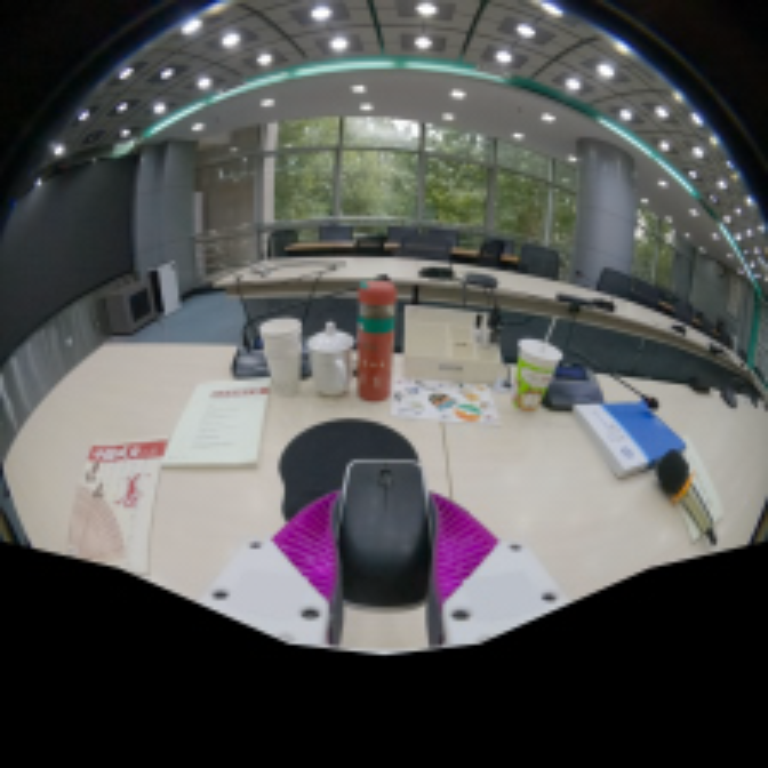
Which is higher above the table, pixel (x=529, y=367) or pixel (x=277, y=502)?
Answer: pixel (x=529, y=367)
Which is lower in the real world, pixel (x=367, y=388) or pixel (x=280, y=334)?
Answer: pixel (x=367, y=388)
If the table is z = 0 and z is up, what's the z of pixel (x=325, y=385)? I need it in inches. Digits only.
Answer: 1.2
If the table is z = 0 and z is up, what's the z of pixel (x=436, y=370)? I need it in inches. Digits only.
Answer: 1.0
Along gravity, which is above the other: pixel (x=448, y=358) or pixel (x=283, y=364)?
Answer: pixel (x=283, y=364)
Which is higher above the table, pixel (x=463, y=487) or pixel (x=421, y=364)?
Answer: pixel (x=421, y=364)
